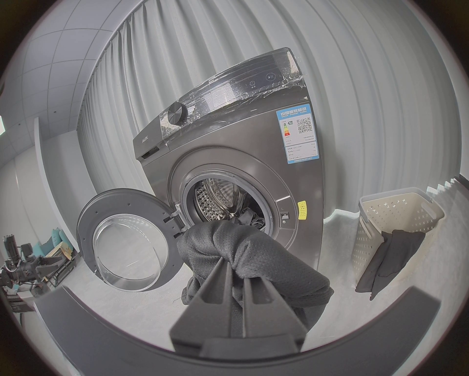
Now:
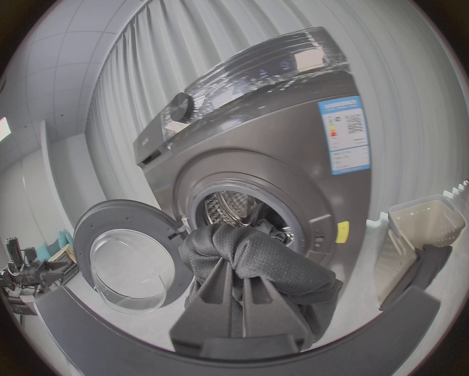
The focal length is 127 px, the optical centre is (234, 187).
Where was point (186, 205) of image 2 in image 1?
[178, 191]
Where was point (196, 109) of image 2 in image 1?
[188, 116]
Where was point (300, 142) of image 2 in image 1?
[263, 140]
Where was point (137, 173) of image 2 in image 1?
[130, 167]
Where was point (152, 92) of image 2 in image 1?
[146, 90]
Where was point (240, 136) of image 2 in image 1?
[221, 137]
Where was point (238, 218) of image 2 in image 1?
[225, 207]
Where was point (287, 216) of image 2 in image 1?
[257, 197]
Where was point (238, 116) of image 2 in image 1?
[219, 122]
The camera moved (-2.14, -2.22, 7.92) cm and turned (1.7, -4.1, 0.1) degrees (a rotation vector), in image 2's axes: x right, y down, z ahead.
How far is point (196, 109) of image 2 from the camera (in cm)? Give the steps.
Same point in image 1: (188, 116)
Lens distortion: too large to triangulate
Depth by eye ≈ 21.0 cm
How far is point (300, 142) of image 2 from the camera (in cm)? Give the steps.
Same point in image 1: (263, 140)
Lens distortion: too large to triangulate
Depth by eye ≈ 17.3 cm
